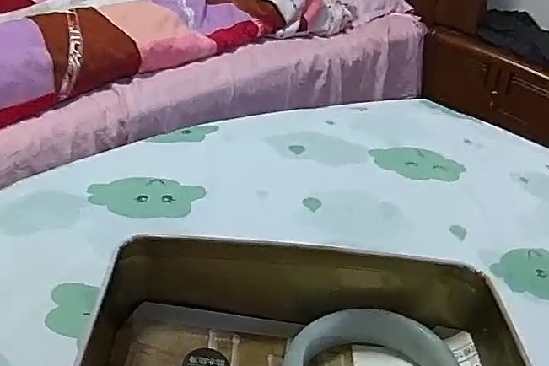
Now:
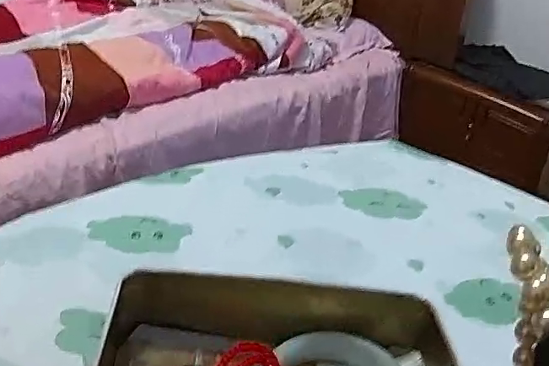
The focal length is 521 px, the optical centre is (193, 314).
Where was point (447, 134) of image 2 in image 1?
[471, 101]
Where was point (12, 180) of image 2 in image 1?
[18, 149]
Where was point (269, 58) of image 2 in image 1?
[287, 21]
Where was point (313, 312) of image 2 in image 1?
[346, 286]
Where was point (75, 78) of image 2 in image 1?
[84, 43]
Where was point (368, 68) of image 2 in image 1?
[389, 32]
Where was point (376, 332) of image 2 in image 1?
[420, 310]
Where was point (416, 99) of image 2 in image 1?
[438, 65]
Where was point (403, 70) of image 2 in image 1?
[425, 35]
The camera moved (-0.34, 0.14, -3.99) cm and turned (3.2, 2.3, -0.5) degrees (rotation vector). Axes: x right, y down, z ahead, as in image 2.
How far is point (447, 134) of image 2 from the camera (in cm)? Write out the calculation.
Same point in image 1: (471, 101)
Lens distortion: too large to triangulate
Estimated depth ≈ 143.6 cm
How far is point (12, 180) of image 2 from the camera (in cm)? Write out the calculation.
Same point in image 1: (18, 149)
Lens distortion: too large to triangulate
Estimated depth ≈ 75.6 cm
